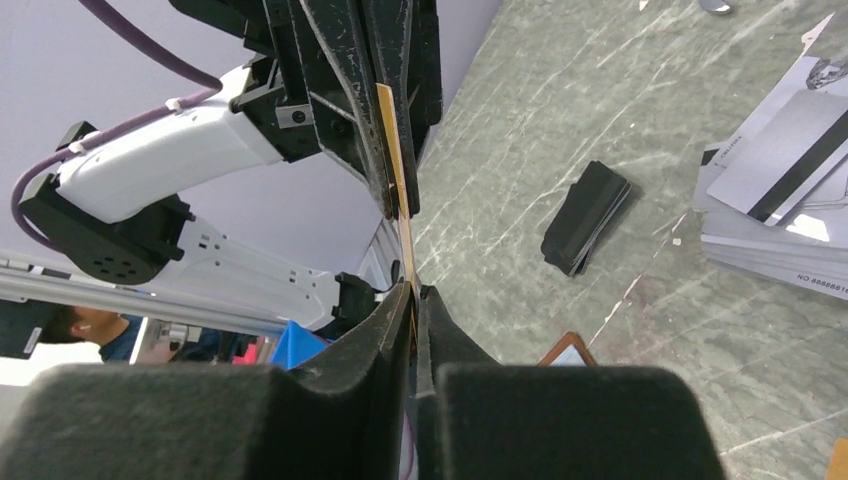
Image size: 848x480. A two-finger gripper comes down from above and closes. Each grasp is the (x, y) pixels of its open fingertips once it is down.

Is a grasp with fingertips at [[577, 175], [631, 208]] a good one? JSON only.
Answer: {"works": true}

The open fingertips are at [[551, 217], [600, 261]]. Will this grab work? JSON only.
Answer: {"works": true}

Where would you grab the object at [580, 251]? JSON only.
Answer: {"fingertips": [[562, 200], [608, 241]]}

